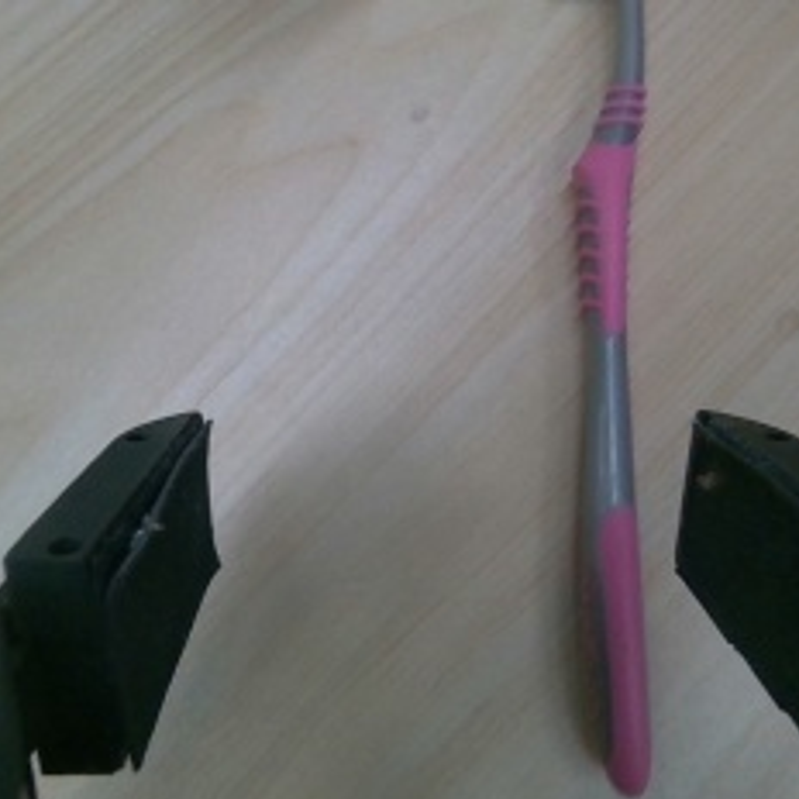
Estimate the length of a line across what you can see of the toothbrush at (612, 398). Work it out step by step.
Real size ≈ 13.4 cm
Endpoints: (609, 91), (616, 783)
Size in the image = √((616 - 609)² + (783 - 91)²) = 692 px
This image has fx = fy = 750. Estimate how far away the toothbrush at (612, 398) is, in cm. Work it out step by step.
Distance from the camera = focal length · real size / size in the image = 750 · 13.4 / 692 = 14.5 cm
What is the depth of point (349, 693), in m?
0.14
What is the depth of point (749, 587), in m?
0.09
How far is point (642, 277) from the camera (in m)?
0.15
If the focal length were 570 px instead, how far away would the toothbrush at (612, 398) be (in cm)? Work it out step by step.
Distance from the camera = focal length · real size / size in the image = 570 · 13.4 / 692 = 11.0 cm
